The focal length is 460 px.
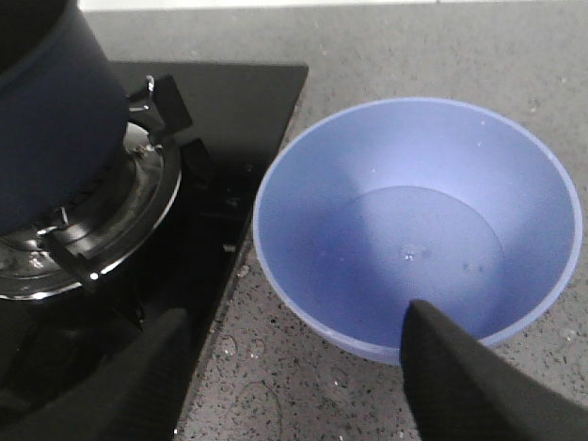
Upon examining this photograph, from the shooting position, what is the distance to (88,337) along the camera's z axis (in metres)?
0.283

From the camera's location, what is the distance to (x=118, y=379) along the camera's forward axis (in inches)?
3.19

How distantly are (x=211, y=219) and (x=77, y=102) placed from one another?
0.113 metres

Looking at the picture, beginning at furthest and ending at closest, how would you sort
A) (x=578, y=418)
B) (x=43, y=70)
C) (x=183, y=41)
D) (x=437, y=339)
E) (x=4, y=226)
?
(x=183, y=41) → (x=4, y=226) → (x=43, y=70) → (x=437, y=339) → (x=578, y=418)

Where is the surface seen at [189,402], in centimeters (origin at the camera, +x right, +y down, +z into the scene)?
(-5.7, 9.9, 25.5)

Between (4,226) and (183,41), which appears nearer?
(4,226)

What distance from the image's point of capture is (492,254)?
0.832 ft

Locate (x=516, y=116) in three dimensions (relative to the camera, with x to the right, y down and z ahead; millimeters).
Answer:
(160, -75, 332)

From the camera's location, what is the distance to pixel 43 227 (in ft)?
0.851

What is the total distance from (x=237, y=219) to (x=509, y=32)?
0.924 ft

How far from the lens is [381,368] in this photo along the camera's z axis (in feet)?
0.809

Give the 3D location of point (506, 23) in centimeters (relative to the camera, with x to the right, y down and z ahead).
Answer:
(18.4, -17.1, 39.7)

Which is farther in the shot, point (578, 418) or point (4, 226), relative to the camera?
point (4, 226)

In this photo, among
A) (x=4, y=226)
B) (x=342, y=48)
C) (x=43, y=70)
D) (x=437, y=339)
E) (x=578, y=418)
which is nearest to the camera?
(x=578, y=418)

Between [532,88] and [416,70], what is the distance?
0.090 meters

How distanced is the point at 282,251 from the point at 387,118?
0.322 ft

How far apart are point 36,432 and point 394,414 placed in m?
0.200

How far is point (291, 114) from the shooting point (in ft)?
1.228

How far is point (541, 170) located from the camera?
0.225 metres

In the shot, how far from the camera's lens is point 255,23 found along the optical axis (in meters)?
0.470

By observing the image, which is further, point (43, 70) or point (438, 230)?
point (438, 230)

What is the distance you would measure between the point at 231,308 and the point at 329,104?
18.7 centimetres

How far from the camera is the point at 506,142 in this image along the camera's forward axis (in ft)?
0.803
